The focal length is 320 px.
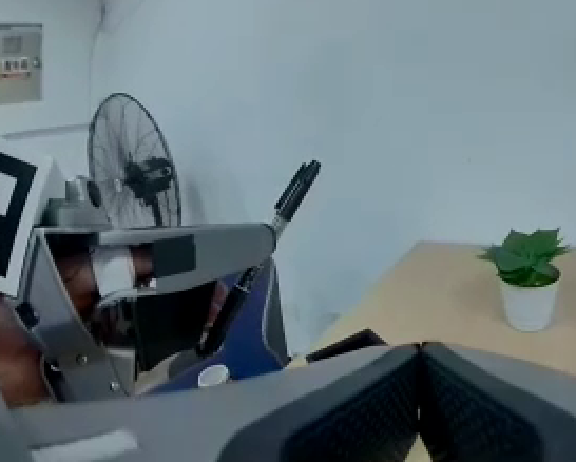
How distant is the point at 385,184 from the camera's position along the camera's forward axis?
996 millimetres

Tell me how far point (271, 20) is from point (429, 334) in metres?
1.234

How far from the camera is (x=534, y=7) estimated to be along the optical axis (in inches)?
20.61

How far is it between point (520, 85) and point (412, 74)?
0.323 m

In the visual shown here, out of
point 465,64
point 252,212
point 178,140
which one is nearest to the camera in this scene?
point 465,64

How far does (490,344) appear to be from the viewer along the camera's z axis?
1.446 ft

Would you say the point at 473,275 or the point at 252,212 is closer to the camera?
the point at 473,275

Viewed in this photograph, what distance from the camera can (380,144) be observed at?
3.163 feet

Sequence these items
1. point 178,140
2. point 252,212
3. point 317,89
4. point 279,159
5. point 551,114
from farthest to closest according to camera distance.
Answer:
point 178,140, point 252,212, point 279,159, point 317,89, point 551,114

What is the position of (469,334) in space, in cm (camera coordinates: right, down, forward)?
(29.9, 19.2, 48.6)

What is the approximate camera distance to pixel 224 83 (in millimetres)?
1427

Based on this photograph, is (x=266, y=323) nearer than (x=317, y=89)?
Yes

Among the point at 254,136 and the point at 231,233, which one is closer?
the point at 231,233

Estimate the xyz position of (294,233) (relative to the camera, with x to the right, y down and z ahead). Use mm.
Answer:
(25, 9, 1357)

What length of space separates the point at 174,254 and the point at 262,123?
4.004ft

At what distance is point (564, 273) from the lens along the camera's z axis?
0.531m

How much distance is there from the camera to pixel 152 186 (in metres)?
1.603

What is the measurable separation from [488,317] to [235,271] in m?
0.520

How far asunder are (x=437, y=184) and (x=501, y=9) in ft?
1.789

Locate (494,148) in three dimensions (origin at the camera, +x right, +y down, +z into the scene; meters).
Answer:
(0.547, -0.222, 0.717)

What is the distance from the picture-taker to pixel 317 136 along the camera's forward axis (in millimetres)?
1134

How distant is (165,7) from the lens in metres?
1.682

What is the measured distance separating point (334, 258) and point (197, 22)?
1333 mm
